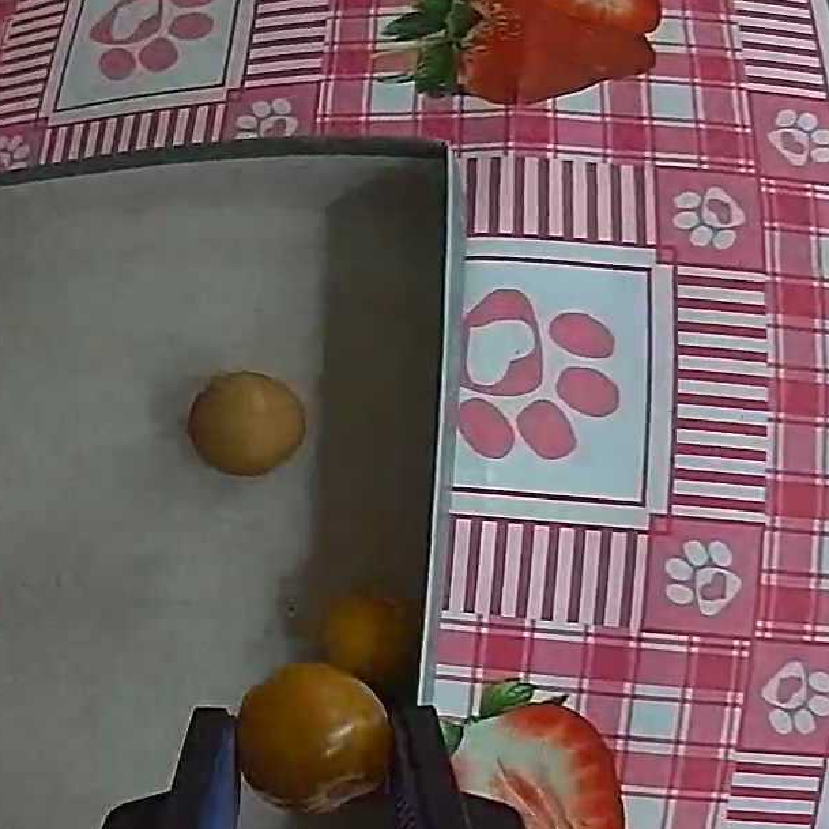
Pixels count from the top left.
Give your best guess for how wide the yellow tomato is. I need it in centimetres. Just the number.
2.1

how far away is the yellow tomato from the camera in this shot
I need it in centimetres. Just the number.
11.0

